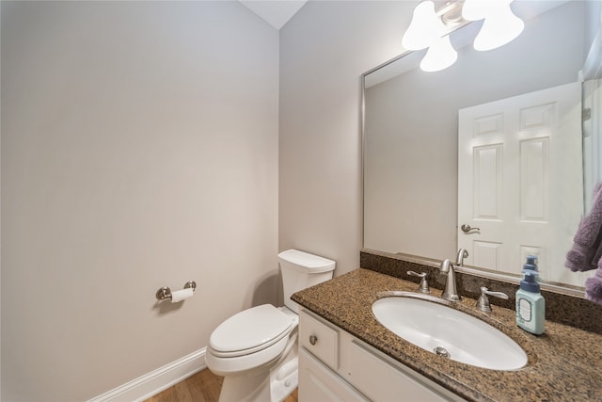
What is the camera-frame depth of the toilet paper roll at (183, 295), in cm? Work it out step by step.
Edge pixels: (171, 297), (194, 292)
Real size parallel to the image plane ≈ 14.0 cm
Apparent size = √((194 − 171)² + (297 − 292)²) = 24 px
Focal length ≈ 220 px
Distance = focal length × real size ÷ apparent size = 220 × 14.0 ÷ 24 = 128.3 cm
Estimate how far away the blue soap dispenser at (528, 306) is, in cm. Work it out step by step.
Edge pixels: (530, 270), (530, 333)
Real size parallel to the image plane ≈ 17.7 cm
Apparent size = 333 − 270 = 63 px
Distance = focal length × real size ÷ apparent size = 220 × 17.7 ÷ 63 = 61.8 cm
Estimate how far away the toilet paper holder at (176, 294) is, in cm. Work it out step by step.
Edge pixels: (155, 297), (196, 288)
Real size parallel to the image plane ≈ 24.4 cm
Apparent size = √((196 − 155)² + (297 − 288)²) = 42 px
Distance = focal length × real size ÷ apparent size = 220 × 24.4 ÷ 42 = 127.8 cm
